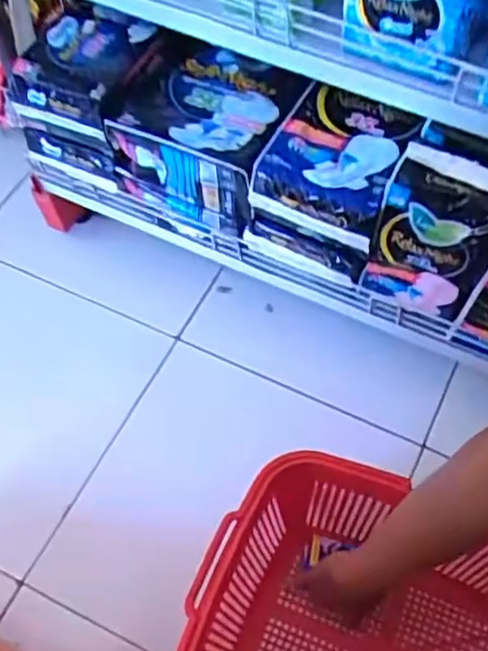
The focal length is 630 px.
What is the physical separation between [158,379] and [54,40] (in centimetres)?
46.2

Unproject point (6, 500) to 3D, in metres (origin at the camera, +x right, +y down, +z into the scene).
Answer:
(-0.329, 0.243, 0.873)

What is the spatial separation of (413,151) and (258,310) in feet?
1.286

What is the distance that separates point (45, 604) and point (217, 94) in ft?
2.189

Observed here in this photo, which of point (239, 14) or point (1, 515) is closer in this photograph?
point (239, 14)

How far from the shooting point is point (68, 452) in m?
0.921

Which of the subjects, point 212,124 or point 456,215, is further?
point 212,124

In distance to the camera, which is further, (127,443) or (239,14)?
(127,443)

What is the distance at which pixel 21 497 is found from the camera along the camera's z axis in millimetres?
877

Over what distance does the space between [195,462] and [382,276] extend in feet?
1.251

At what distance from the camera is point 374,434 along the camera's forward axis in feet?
2.899

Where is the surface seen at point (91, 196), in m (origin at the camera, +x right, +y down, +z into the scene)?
(-0.211, -0.179, 0.913)

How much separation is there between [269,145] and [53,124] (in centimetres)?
28.9

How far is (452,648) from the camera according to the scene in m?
0.719

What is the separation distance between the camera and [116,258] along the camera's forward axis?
39.66 inches

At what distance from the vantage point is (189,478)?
896 mm

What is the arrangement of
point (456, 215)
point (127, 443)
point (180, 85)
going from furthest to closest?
point (127, 443), point (180, 85), point (456, 215)

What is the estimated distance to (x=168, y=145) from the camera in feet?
2.480

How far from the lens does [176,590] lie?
2.673ft

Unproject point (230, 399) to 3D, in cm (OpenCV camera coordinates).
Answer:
(-2.0, 11.1, 92.7)

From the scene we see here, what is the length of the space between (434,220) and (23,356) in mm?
646

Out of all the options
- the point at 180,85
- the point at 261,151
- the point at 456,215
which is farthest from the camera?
the point at 180,85

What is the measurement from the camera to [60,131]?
83.1cm
